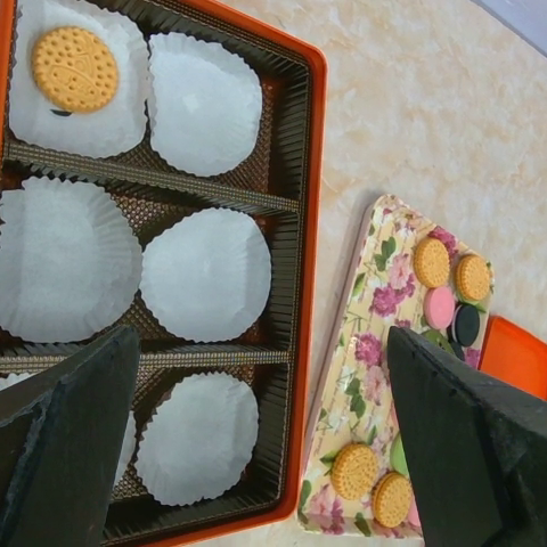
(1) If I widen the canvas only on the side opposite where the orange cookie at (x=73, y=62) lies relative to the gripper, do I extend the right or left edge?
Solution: right
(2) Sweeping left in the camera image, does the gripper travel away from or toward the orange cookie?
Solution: toward
